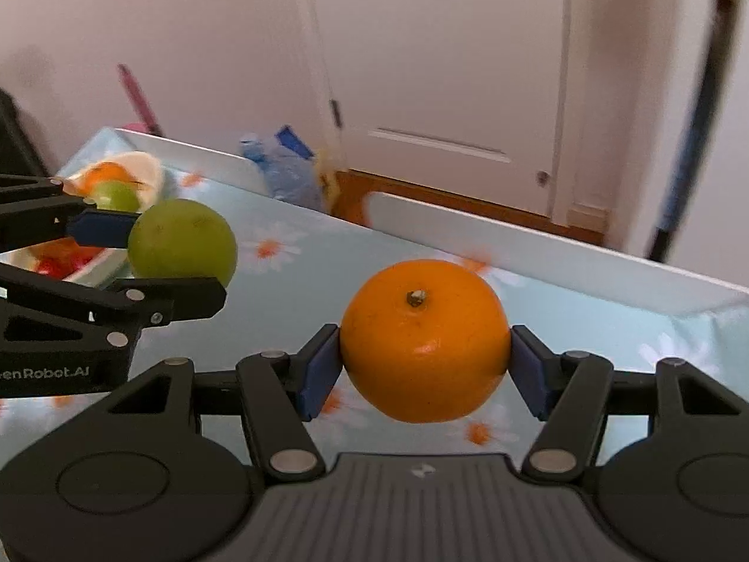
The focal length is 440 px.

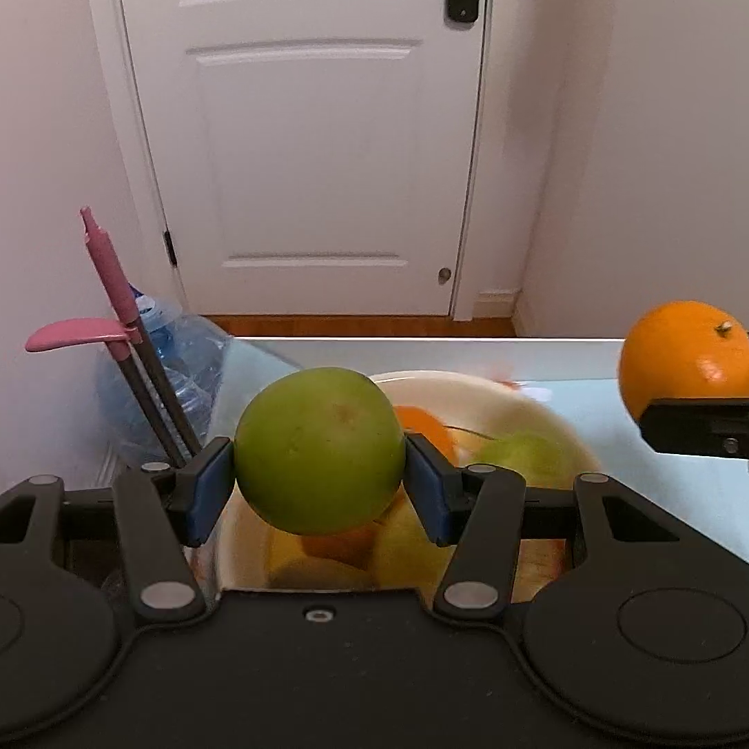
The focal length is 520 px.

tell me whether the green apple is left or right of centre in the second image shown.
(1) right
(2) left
1

